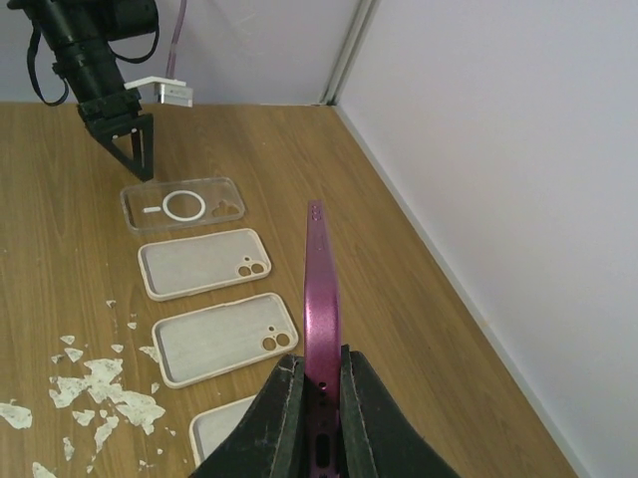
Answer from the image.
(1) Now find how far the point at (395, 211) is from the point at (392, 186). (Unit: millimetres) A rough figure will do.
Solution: 67
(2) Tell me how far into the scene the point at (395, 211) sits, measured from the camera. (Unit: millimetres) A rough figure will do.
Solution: 668
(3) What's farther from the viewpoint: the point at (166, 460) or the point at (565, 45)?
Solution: point at (565, 45)
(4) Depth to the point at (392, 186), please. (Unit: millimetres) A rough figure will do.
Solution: 714
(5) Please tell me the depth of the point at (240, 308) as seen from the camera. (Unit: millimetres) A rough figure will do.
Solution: 463
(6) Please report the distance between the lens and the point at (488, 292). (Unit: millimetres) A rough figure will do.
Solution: 590
